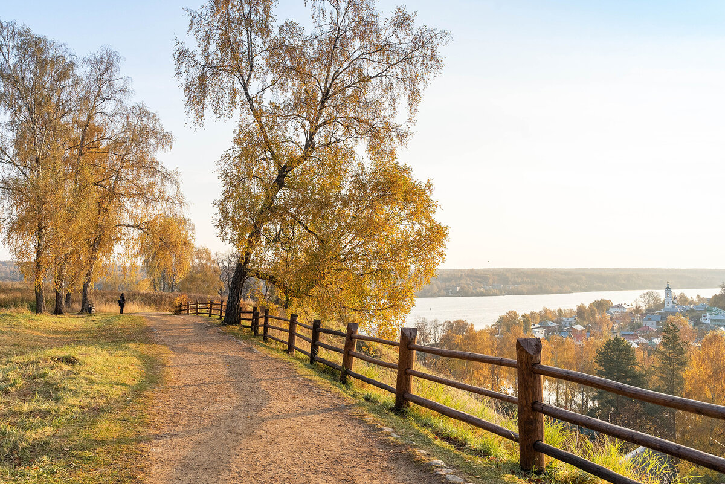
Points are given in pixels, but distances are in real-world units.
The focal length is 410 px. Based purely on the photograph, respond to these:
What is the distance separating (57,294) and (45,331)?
288 inches

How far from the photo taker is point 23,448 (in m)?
4.45

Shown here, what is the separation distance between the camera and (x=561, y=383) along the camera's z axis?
48312mm

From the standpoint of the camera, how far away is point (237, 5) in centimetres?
1811

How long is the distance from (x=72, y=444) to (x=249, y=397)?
116 inches

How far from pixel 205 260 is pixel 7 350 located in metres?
41.1

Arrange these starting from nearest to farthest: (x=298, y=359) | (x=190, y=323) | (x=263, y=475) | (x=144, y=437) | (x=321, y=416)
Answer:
1. (x=263, y=475)
2. (x=144, y=437)
3. (x=321, y=416)
4. (x=298, y=359)
5. (x=190, y=323)

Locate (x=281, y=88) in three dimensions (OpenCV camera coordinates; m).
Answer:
(-3.53, -6.71, 18.09)

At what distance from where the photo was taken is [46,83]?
20.3m

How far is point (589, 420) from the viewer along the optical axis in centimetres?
405

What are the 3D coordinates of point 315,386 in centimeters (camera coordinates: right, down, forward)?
(-96, 292, 838)

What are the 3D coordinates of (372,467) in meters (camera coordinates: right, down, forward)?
(0.11, 2.45, 4.50)

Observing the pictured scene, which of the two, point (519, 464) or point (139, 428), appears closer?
point (519, 464)

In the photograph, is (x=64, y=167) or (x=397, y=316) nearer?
(x=397, y=316)

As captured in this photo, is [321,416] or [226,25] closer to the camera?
[321,416]

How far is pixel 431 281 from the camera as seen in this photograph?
16.8m

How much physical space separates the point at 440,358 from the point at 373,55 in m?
44.0

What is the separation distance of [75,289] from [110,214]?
4688 millimetres

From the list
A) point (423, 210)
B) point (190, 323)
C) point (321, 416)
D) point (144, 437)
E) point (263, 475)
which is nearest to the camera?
point (263, 475)

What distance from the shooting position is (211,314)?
27.2 metres

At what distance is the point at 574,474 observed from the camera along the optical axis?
4.22m

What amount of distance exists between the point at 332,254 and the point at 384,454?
31.9 feet

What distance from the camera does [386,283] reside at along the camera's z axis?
1536 centimetres
